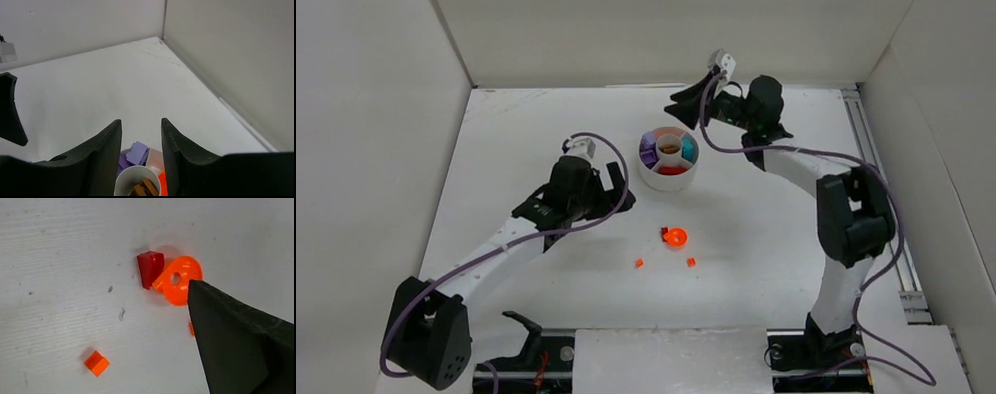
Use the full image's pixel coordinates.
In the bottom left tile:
The red brick near (x=150, y=268) appears at a camera distance of 28.3 centimetres.
The red brick near (x=150, y=268) lies to the gripper's right.
